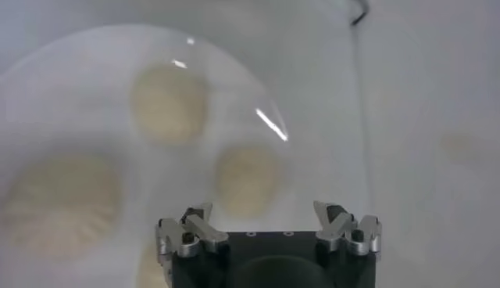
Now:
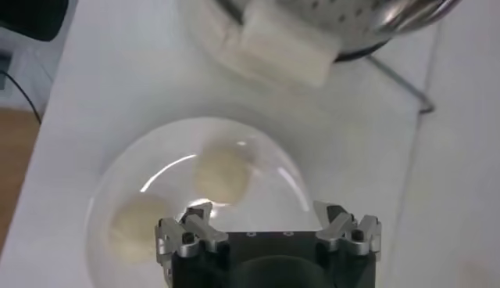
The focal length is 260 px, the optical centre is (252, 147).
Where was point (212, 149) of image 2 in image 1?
[140, 75]
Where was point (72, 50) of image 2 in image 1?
out of view
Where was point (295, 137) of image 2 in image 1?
[236, 55]
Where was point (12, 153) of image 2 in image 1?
out of view
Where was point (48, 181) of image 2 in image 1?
out of view
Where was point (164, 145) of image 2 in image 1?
[64, 78]
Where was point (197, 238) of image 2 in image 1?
on the gripper
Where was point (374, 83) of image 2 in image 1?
out of view
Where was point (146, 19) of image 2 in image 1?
out of view
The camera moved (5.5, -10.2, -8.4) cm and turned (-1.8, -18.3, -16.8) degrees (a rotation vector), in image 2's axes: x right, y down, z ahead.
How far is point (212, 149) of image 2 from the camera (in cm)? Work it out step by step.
In image 1: (140, 75)
Lens distortion: small
Corrected for the turn = (140, 75) rotated by (1.8, 18.3, 16.8) degrees = (252, 55)
Disparity in y = 55 - 149 = -94 px
Pixels from centre = 55 - 147 = -92 px
Depth = (focal length × move down - pixels from centre × move ahead) / disparity = (260 × (-10.2) - (-92) × (-8.4)) / (-94) = (-2652 - 772.8) / (-94) = -3424.8 / (-94) = 36.4 cm
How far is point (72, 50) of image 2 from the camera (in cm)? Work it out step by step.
In image 1: out of view, so can't triangulate
Depth ≈ 33.1 cm
